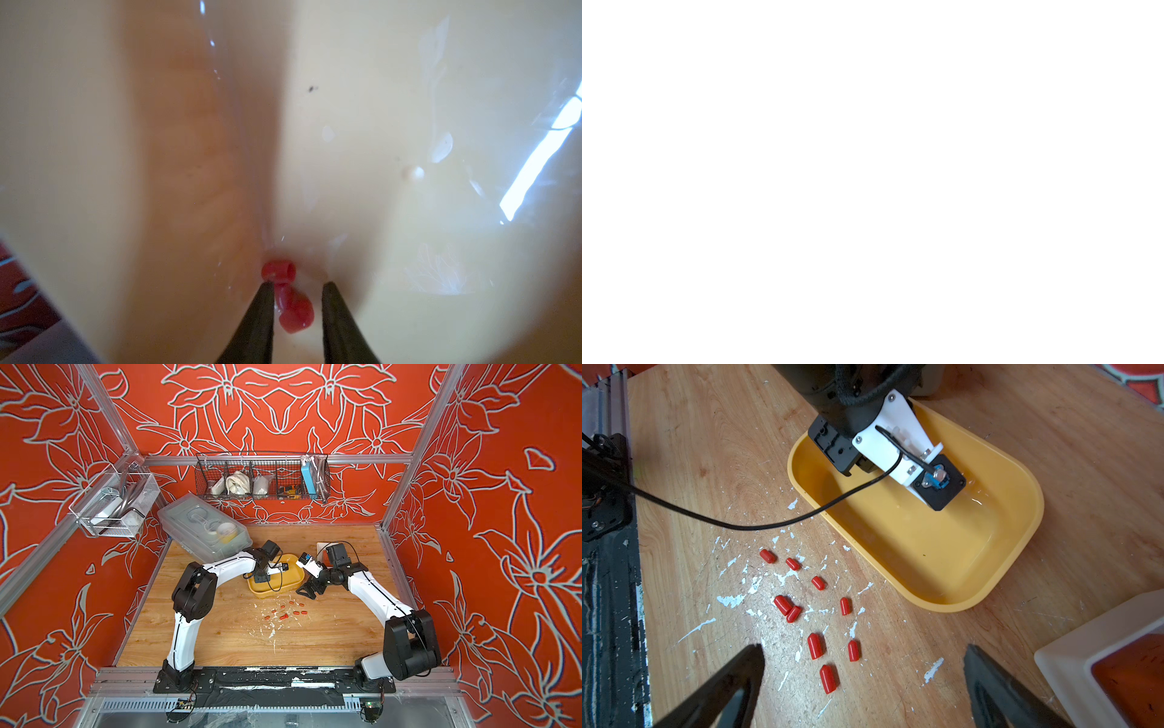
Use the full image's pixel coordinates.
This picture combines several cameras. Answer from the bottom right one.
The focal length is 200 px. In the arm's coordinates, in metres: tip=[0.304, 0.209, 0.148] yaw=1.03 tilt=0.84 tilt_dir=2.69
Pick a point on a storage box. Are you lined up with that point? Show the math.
Storage box: pixel (928, 543)
Where the gripper would land if lowered straight down: (880, 641)
Error right in the picture ≈ 0.061 m
Error up in the picture ≈ 0.102 m
Picture right, in the arm's axes = (cos(yaw), sin(yaw)) = (cos(1.03), sin(1.03)) = (0.515, 0.857)
Picture up, in the arm's axes = (-sin(yaw), cos(yaw)) = (-0.857, 0.515)
Move = error right × picture right + error up × picture up = 0.061 × (0.515, 0.857) + 0.102 × (-0.857, 0.515) = (-0.056, 0.105) m
Goal = tip + move = (0.304, 0.209) + (-0.056, 0.105) = (0.248, 0.314) m
Length of the move = √((-0.056)² + 0.105²) = 0.119 m
Lined up (within 0.02 m)? 0.119 ≥ 0.02, so no
